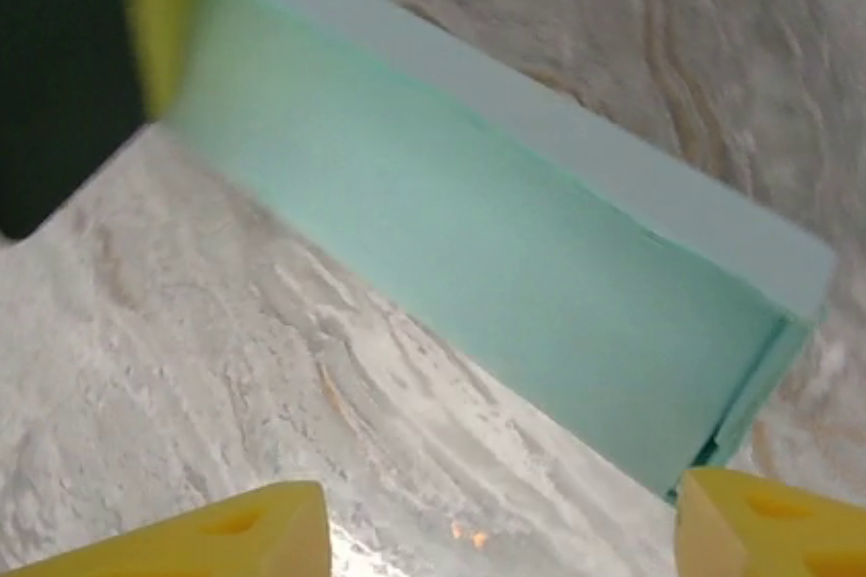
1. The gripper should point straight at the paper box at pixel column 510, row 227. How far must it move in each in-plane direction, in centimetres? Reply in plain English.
Needs 0.2 centimetres right and 1.3 centimetres up to point at the paper box at pixel column 510, row 227.
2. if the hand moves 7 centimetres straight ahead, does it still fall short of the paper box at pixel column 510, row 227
no
